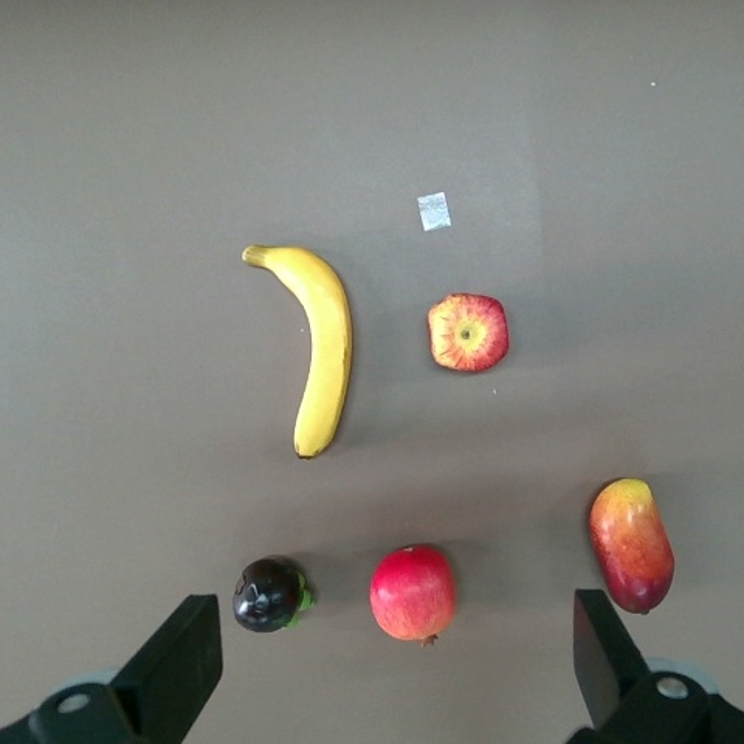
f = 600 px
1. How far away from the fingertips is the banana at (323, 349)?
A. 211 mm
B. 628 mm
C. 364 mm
C. 364 mm
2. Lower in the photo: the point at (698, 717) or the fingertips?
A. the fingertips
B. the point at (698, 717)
B. the point at (698, 717)
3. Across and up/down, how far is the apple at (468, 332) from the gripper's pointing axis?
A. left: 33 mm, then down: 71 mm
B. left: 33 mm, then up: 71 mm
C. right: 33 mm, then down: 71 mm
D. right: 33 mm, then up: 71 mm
D. right: 33 mm, then up: 71 mm
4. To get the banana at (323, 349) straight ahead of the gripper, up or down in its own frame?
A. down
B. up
B. up
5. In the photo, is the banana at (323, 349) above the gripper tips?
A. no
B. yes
B. yes
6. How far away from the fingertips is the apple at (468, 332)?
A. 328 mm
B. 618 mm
A. 328 mm
